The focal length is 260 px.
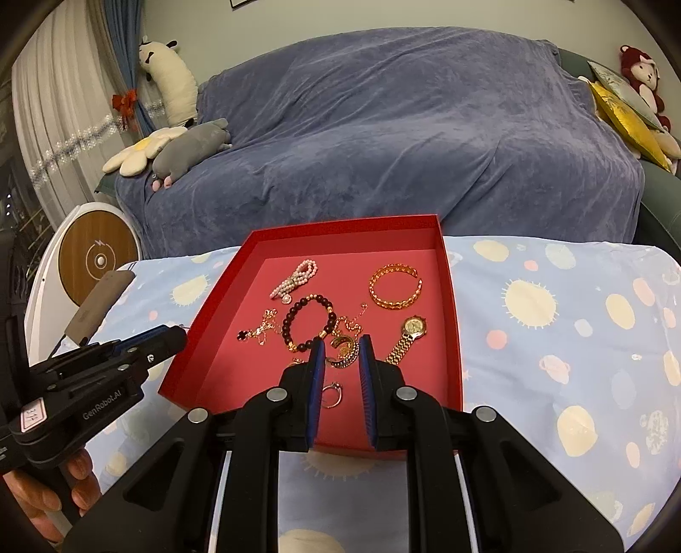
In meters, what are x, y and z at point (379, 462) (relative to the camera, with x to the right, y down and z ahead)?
(0.028, 0.134, 0.152)

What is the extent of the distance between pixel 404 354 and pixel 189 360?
20.5 centimetres

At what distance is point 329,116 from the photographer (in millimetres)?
929

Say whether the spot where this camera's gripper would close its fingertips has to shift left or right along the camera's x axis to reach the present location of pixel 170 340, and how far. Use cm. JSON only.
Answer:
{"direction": "left", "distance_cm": 11.7}

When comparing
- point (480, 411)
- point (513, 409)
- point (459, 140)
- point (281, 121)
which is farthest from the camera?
point (281, 121)

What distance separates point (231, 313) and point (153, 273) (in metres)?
0.272

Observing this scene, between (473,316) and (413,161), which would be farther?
(413,161)

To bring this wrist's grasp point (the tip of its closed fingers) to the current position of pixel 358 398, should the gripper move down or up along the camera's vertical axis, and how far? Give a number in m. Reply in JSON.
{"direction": "down", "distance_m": 0.063}

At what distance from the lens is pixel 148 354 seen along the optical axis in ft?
0.409

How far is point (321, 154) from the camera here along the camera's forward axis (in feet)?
2.376

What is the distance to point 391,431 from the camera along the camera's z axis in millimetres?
64

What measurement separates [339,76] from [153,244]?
3.698 ft

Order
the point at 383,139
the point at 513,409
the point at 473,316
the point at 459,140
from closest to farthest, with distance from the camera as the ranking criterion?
1. the point at 513,409
2. the point at 473,316
3. the point at 459,140
4. the point at 383,139

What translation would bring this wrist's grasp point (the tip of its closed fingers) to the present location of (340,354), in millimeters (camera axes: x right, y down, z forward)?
(-1, 34, 103)

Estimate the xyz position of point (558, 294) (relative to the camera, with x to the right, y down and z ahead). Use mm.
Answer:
(242, 20, 216)

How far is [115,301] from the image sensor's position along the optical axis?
1.258ft

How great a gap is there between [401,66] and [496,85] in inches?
16.60

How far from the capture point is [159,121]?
4.184ft

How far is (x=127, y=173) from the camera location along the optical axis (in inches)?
33.98

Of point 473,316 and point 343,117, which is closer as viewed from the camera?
point 473,316

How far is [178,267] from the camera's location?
0.407m

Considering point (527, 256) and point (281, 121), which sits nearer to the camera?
point (527, 256)

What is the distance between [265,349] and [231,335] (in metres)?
0.051

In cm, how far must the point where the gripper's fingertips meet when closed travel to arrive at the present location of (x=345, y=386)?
9.7

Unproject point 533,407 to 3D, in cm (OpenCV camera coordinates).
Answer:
(15.3, 10.5, 14.7)

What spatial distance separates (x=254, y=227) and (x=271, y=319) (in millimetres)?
655

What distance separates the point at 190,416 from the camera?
0.201 ft
